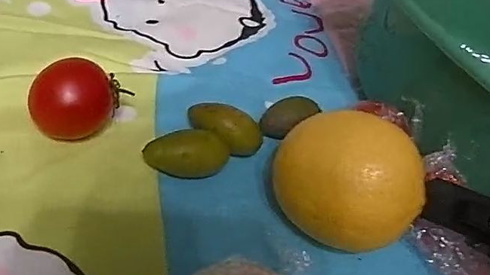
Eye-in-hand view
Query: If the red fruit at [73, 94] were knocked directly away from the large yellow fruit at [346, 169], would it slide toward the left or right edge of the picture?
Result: left
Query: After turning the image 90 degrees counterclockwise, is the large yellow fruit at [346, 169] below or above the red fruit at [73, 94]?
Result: above
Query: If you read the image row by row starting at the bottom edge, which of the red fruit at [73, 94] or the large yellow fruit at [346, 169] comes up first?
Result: the large yellow fruit
